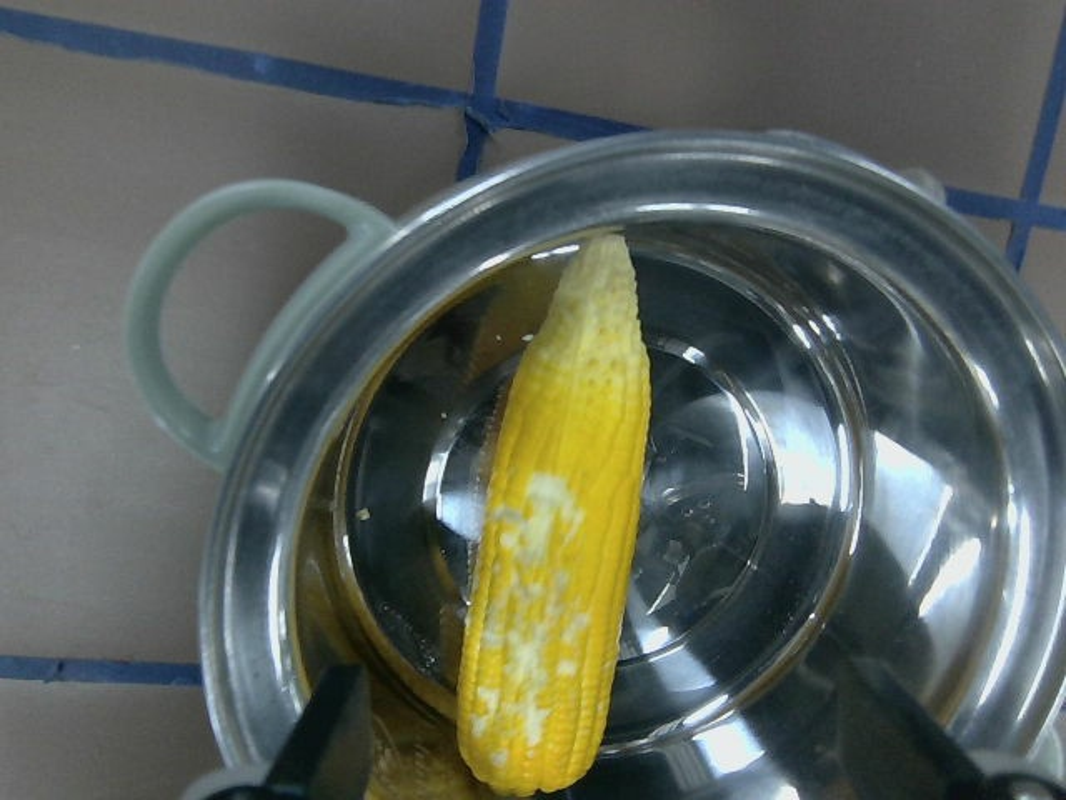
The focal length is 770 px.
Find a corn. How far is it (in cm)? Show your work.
Position in the image: (568, 465)
Opposite edges: (486, 503), (636, 526)
Size in pixels = sqrt((636 - 486)^2 + (526 - 503)^2) = 152 px
True size: about 4.8 cm
Depth = focal length * true size / size in pixels = 770 * 4.8 / 152 = 24.3 cm
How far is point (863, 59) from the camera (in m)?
0.311
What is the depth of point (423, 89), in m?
0.287
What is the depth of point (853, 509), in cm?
28.7
